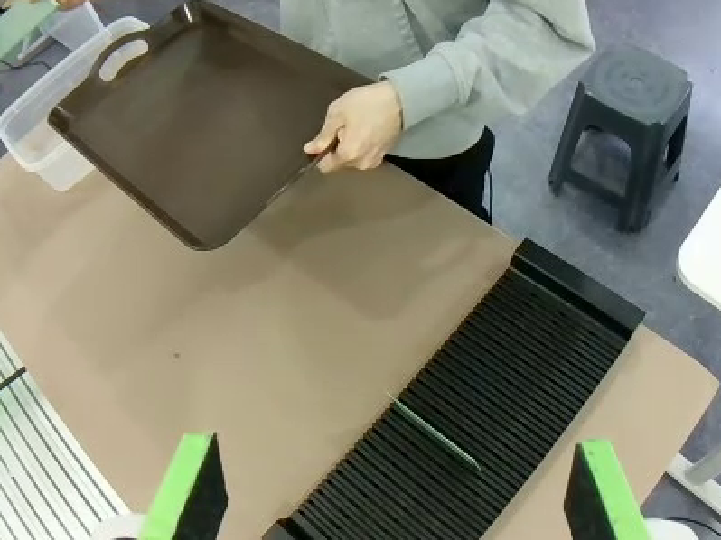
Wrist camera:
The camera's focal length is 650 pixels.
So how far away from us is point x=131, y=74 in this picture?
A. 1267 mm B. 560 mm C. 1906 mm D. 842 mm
D. 842 mm
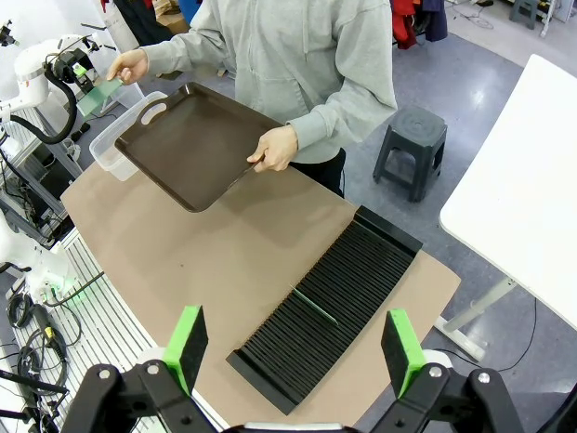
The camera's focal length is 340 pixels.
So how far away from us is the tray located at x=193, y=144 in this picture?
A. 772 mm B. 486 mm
A. 772 mm
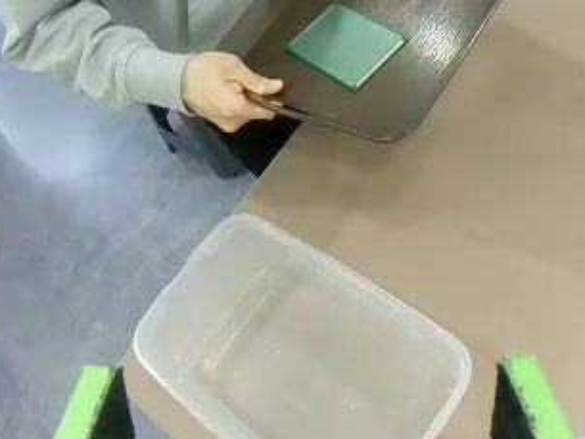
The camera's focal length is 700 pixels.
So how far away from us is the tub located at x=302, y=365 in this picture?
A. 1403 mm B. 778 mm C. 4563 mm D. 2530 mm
B. 778 mm
